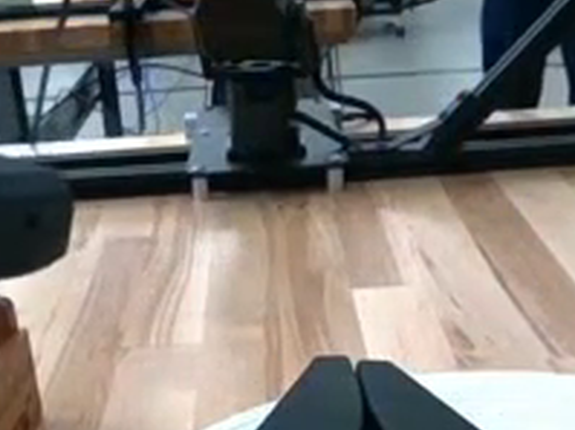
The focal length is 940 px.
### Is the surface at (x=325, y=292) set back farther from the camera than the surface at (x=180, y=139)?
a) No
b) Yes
a

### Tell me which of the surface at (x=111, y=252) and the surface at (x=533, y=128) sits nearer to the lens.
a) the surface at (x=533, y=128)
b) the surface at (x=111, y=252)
b

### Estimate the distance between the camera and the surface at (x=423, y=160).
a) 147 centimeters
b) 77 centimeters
b

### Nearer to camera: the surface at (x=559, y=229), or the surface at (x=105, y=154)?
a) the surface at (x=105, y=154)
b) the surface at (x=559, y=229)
b

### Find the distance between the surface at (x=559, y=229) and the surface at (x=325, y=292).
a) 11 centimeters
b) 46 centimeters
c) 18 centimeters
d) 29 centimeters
c

